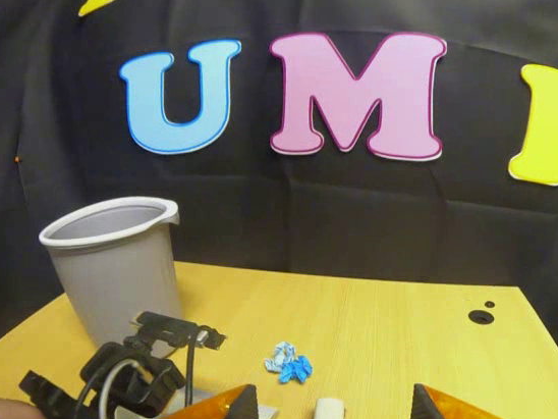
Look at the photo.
Question: Identify whichever of pixel column 266, row 404 and the trash at pixel column 289, row 364 lies farther from the camera.
Answer: trash at pixel column 289, row 364

Question: Ranking pixel column 224, row 367 and pixel column 208, row 205 by distance from the camera, which comes out farther?
Answer: pixel column 208, row 205

Question: How far away from the viewer does pixel column 267, row 146 sit, in m? Leave out the unit.
Answer: 0.67

Question: Can you tell if pixel column 135, row 67 is more than 1.2 meters away from the camera?
Answer: No.

Question: Could you estimate how far pixel column 275, row 160 is from the camera, in m? Leave out the unit.
Answer: 0.67

Question: Depth of pixel column 433, row 279 from the viewer, in m? Leave out the unit.
Answer: 0.66

Question: I'm wondering how far pixel column 135, row 67 is from the trash at pixel column 289, row 364. (in m) Leave out the unit.
Answer: 0.80

Question: what's the real distance pixel column 275, row 160 to pixel column 208, row 205
(in m) Leave out the unit.
Answer: 0.20

